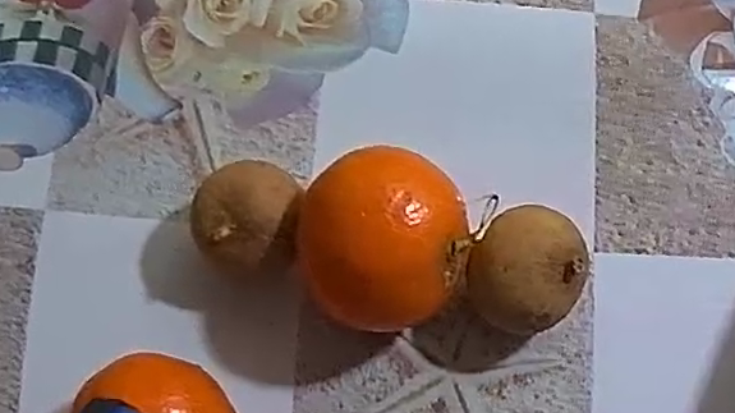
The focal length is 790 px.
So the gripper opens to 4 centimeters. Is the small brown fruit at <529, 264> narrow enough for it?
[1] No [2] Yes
[2] Yes

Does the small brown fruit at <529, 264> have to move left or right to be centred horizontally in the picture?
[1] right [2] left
[2] left

